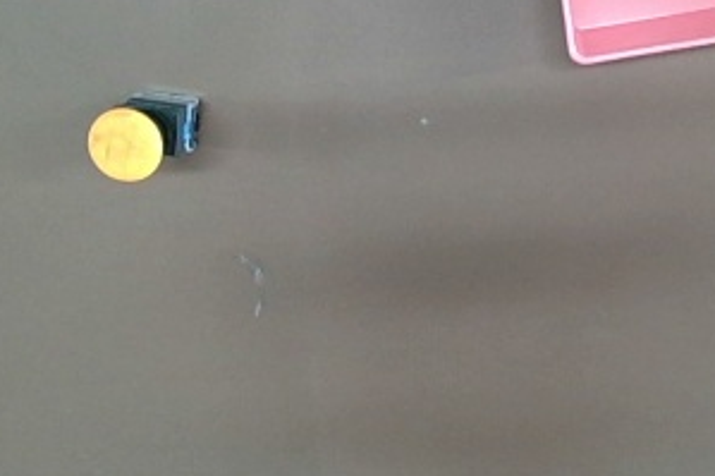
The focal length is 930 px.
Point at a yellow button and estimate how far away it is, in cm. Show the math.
Position in the image: (125, 144)
Edges: (89, 144), (163, 144)
Apparent size = 163 - 89 = 74 px
Real size: about 3.9 cm
Distance = focal length * real size / apparent size = 930 * 3.9 / 74 = 49.0 cm
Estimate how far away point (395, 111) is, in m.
0.548
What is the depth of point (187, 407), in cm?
59.9
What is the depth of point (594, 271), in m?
0.568
